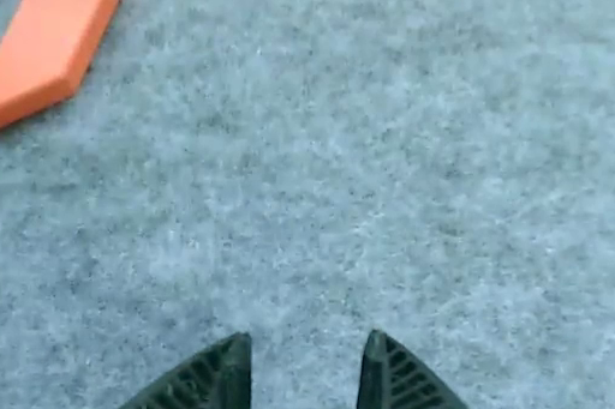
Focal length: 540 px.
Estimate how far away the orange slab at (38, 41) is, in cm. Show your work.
True span ~ 2.7 cm
Edges: (9, 26), (87, 67)
Apparent span = sqrt((87 - 9)**2 + (67 - 26)**2) = 88 px
Depth = focal length * true span / apparent span = 540 * 2.7 / 88 = 16.6 cm
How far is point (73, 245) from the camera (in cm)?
15.7
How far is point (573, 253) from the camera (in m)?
0.149
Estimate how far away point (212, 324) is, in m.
0.149
